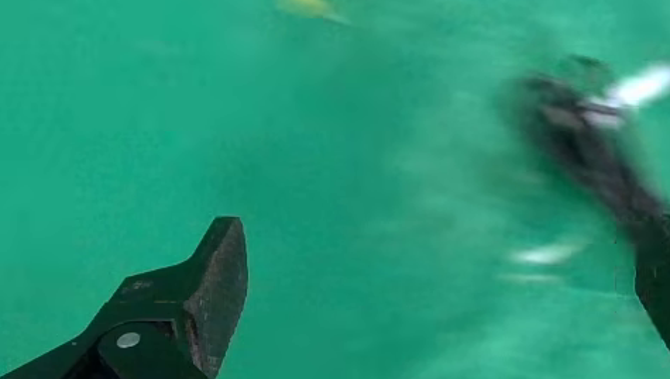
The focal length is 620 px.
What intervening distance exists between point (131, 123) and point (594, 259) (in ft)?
0.572

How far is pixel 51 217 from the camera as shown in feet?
0.730

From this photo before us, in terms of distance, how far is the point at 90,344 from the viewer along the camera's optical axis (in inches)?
4.15

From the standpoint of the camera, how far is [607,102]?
0.222m

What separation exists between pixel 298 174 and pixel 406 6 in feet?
0.245

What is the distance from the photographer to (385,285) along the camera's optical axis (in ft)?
0.727

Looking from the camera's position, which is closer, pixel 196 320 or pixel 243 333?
pixel 196 320

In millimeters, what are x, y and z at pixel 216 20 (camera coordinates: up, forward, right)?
(61, 230, -42)

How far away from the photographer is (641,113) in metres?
0.221

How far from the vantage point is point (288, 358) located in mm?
218

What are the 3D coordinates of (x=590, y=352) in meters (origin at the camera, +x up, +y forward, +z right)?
(-0.060, 0.216, 0.094)

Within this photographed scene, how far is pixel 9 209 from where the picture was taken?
22.3 cm

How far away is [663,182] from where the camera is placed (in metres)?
0.218

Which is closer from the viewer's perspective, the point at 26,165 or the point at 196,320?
the point at 196,320

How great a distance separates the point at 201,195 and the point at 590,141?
0.143 meters

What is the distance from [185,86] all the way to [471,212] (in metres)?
0.113

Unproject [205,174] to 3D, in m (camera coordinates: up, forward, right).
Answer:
(0.005, 0.224, -0.045)

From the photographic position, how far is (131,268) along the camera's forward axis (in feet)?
0.723

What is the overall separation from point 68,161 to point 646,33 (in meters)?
0.216

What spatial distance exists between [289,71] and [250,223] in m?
0.057
